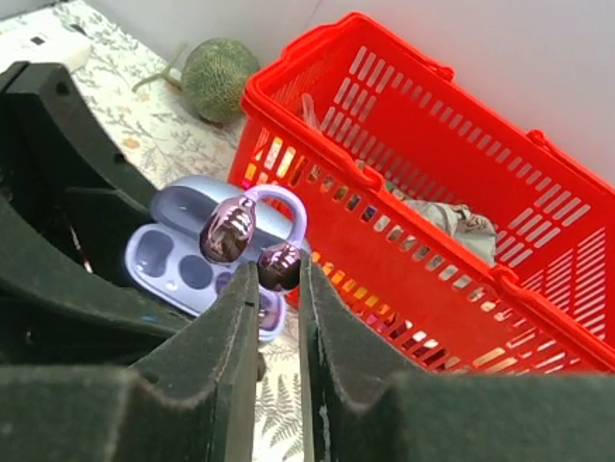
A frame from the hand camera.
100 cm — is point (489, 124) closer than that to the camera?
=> yes
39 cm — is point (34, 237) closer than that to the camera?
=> yes
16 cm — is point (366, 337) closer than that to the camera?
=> yes
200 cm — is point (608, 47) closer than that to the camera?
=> yes
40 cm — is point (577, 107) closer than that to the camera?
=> no
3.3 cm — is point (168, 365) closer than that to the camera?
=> no
